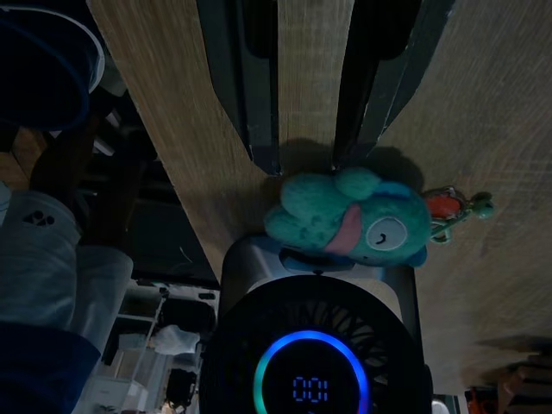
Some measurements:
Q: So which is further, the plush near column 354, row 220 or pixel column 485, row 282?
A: My answer is pixel column 485, row 282.
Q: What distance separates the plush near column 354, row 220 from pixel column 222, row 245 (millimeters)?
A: It comes to 147 mm.
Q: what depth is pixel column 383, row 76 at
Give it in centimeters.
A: The camera is 7.0 cm from pixel column 383, row 76.
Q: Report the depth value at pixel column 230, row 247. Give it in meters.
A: It's about 0.292 m away.
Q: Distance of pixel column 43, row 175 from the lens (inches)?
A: The camera is 33.8 in from pixel column 43, row 175.
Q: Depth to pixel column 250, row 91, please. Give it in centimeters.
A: Roughly 7.4 cm from the viewpoint.
